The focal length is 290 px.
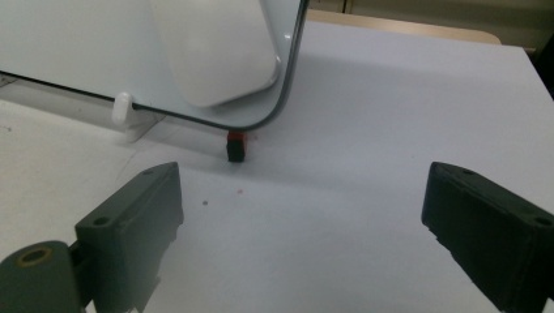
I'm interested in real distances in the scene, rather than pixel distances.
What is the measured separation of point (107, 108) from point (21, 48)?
7.3cm

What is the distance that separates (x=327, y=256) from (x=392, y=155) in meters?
0.092

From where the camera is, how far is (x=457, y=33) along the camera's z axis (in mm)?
390

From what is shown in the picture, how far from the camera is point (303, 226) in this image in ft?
0.534

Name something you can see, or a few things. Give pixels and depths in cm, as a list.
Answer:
- eraser (216,52): 15.4 cm
- whiteboard (79,52): 20.4 cm

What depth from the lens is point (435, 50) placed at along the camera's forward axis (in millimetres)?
310

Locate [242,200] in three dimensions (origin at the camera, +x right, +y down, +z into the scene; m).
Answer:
(-0.021, 0.027, 0.174)

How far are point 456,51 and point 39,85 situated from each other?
1.381 ft

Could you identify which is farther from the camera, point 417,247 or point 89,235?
point 417,247

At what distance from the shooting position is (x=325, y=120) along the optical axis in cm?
22.7

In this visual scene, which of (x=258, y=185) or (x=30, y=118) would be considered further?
(x=30, y=118)

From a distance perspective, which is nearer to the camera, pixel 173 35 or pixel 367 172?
pixel 173 35

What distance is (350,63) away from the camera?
289 millimetres

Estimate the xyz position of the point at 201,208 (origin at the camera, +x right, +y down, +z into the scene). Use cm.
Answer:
(-4.5, 3.1, 17.0)

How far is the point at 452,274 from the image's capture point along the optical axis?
0.144 metres

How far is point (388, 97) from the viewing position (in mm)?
249

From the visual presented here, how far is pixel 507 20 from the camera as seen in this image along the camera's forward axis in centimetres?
118.9
